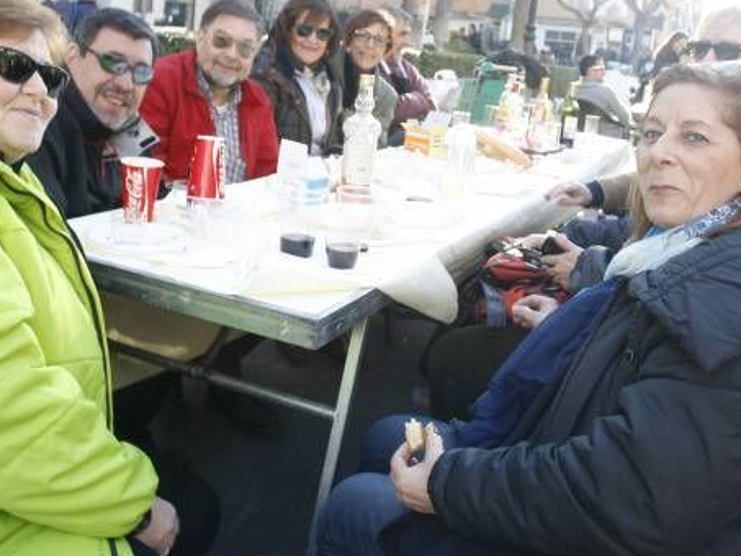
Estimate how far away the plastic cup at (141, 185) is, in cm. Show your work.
Edge pixels: (141, 156), (141, 222)
Real size: about 18.7 cm
Apparent size = 222 - 156 = 66 px
Focal length: about 880 px
Depth = focal length * real size / apparent size = 880 * 18.7 / 66 = 249.3 cm
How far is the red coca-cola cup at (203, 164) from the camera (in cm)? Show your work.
Edge pixels: (205, 136), (205, 200)
Real size: about 19.1 cm
Apparent size = 200 - 136 = 64 px
Depth = focal length * real size / apparent size = 880 * 19.1 / 64 = 262.6 cm
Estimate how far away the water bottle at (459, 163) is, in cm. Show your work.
Edge pixels: (463, 121), (457, 197)
Real size: about 31.7 cm
Apparent size = sqrt((463 - 457)^2 + (197 - 121)^2) = 76 px
Depth = focal length * real size / apparent size = 880 * 31.7 / 76 = 367.1 cm
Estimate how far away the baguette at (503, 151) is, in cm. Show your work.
Edge pixels: (476, 137), (531, 164)
Real size: about 33.2 cm
Apparent size = sqrt((531 - 476)^2 + (164 - 137)^2) = 61 px
Depth = focal length * real size / apparent size = 880 * 33.2 / 61 = 479.0 cm
